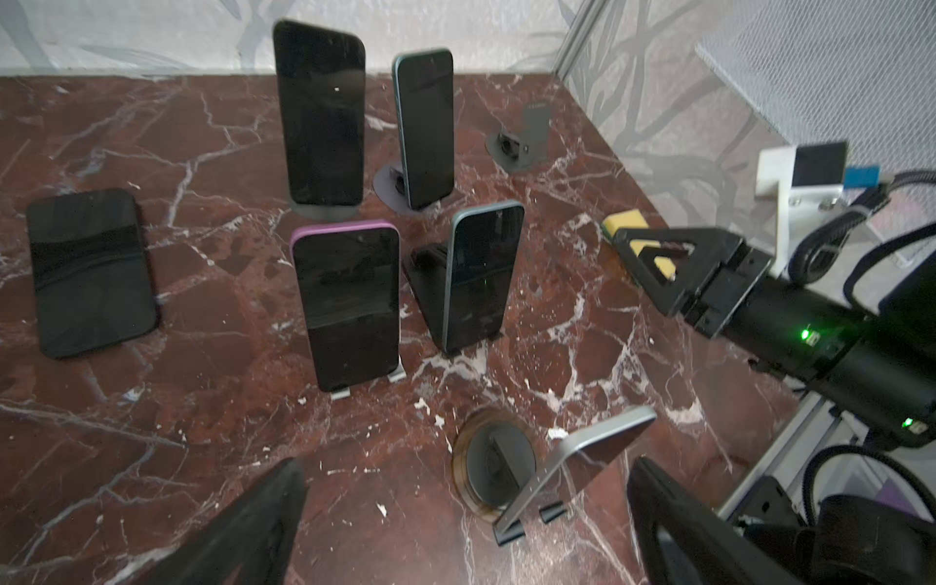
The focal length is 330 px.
A grasp on the dark phone at (320, 55) requires a jaw opening of about 7 cm.
Of the dark phone at (320, 55) and the purple-edged phone at (346, 257), the one with the larger depth is the dark phone.
The span of the purple-edged phone at (346, 257) from edge to edge is 7 cm.
From the purple-edged phone at (346, 257) to the dark phone at (320, 55) it is 18 cm.
